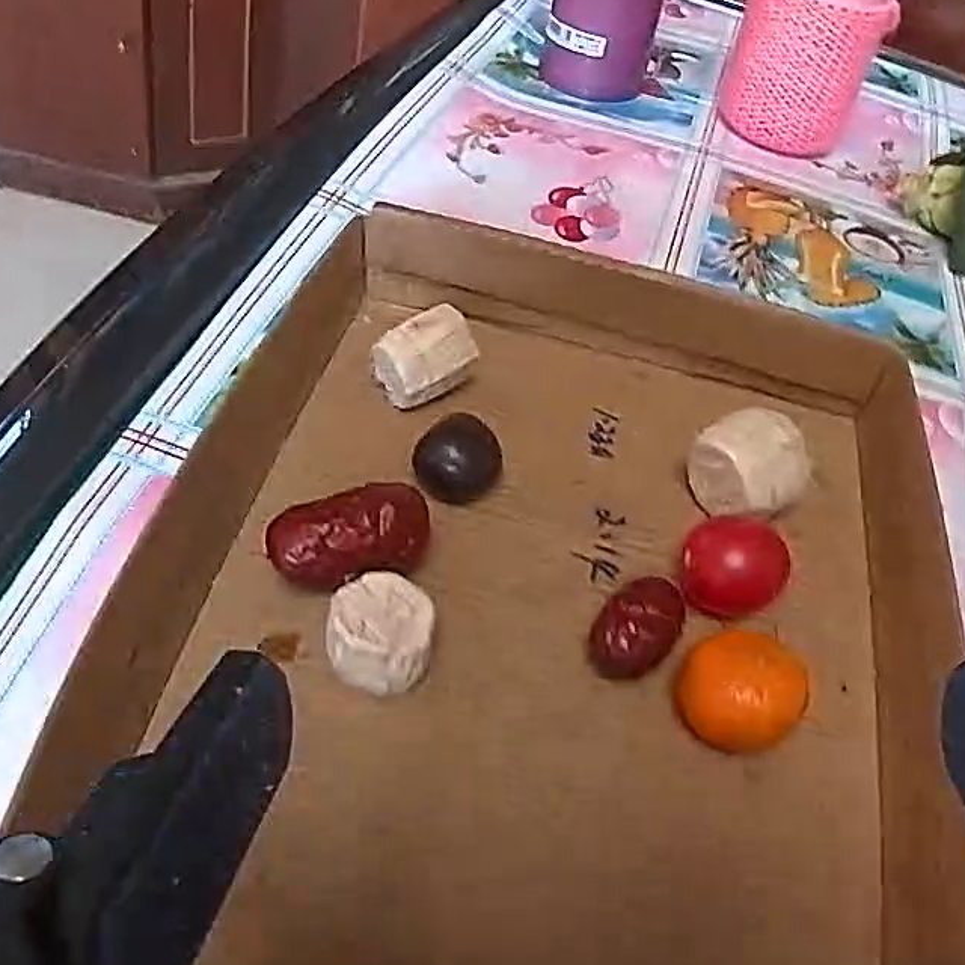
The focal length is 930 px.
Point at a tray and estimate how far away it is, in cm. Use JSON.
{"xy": [903, 899], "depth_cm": 20.4}
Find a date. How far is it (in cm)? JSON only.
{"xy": [635, 628], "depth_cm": 23.7}
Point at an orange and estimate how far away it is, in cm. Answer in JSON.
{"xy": [741, 691], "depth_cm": 22.4}
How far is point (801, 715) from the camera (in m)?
0.229
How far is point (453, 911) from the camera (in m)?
0.188
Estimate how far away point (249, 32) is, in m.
1.387
